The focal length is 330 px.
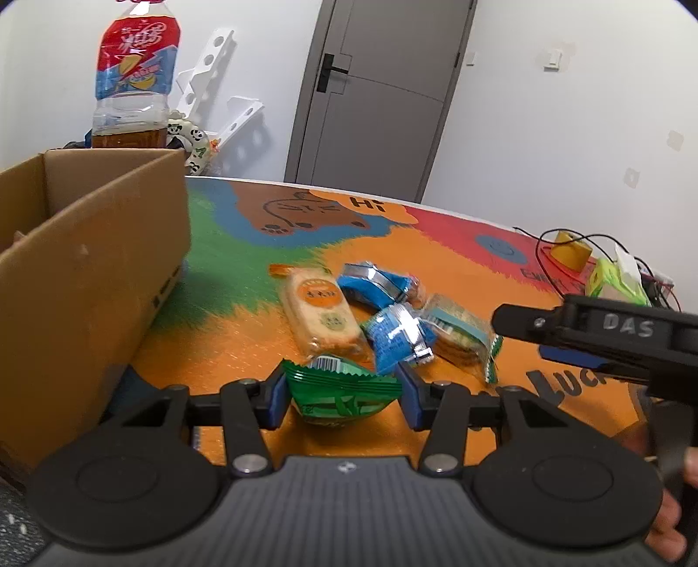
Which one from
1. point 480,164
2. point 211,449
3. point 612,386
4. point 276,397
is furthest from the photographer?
point 480,164

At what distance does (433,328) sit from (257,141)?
1.759 m

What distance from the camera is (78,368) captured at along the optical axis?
93 mm

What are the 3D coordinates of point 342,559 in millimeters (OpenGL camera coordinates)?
(-1, -40, -36)

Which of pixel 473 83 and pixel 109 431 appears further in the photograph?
pixel 473 83

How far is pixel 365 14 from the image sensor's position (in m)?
1.284

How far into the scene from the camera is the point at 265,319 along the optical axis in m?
0.217

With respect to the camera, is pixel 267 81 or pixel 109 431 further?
pixel 267 81

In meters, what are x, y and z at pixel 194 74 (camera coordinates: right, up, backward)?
(-0.767, 1.099, -1.238)

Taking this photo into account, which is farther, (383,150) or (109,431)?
(383,150)

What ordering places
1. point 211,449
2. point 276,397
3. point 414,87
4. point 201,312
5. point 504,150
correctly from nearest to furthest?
point 276,397 → point 211,449 → point 201,312 → point 504,150 → point 414,87

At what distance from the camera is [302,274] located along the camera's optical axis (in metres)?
0.229

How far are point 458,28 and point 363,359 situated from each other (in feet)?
6.840

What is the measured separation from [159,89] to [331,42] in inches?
61.21

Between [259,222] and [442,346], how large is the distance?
0.234 metres

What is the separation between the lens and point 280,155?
1.722 metres

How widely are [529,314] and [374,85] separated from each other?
6.027 ft

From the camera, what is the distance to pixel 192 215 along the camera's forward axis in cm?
32.7

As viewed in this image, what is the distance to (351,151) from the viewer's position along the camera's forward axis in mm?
1767

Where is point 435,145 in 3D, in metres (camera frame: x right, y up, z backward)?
(0.551, 0.897, -1.801)

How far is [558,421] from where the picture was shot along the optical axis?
0.071 metres

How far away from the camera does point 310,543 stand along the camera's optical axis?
1.53 inches

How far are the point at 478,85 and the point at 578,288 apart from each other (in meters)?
1.466
